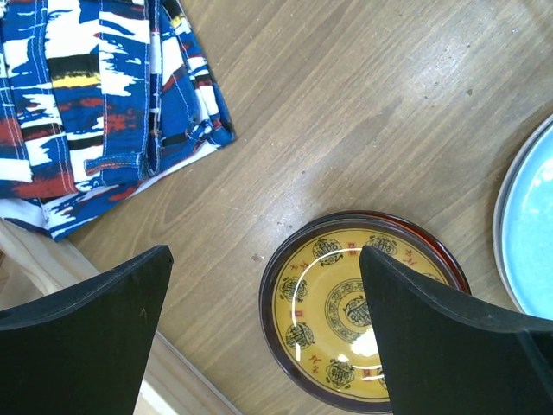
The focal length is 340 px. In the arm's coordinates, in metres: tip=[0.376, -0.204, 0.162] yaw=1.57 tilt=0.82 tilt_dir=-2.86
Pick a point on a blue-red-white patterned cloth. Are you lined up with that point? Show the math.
Blue-red-white patterned cloth: pixel (112, 103)
Spot straight below the gripper: (312, 223)
Gap right in the image ≈ -0.173 m
Gap up in the image ≈ 0.098 m
Image right, in the arm's axes = (cos(yaw), sin(yaw)) = (cos(1.57), sin(1.57)) = (0.001, 1.000)
Image up, in the arm's axes = (-sin(yaw), cos(yaw)) = (-1.000, 0.001)
Move = gap right × image right + gap up × image up = -0.173 × (0.001, 1.000) + 0.098 × (-1.000, 0.001) = (-0.098, -0.173) m
Target = tip + move = (0.376, -0.204) + (-0.098, -0.173) = (0.278, -0.377) m
Length of the move = √((-0.098)² + (-0.173)²) = 0.199 m
Lined up (within 0.02 m)? 0.199 ≥ 0.02, so no
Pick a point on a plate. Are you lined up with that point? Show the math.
Plate: pixel (315, 317)
Spot straight below the gripper: (312, 223)
Gap right in the image ≈ 0.001 m
Gap up in the image ≈ -0.080 m
Image right, in the arm's axes = (cos(yaw), sin(yaw)) = (cos(1.57), sin(1.57)) = (0.001, 1.000)
Image up, in the arm's axes = (-sin(yaw), cos(yaw)) = (-1.000, 0.001)
Move = gap right × image right + gap up × image up = 0.001 × (0.001, 1.000) + (-0.080) × (-1.000, 0.001) = (0.080, 0.001) m
Target = tip + move = (0.376, -0.204) + (0.080, 0.001) = (0.456, -0.203) m
Length of the move = √(0.080² + 0.001²) = 0.080 m
Lined up (within 0.02 m)? 0.080 ≥ 0.02, so no
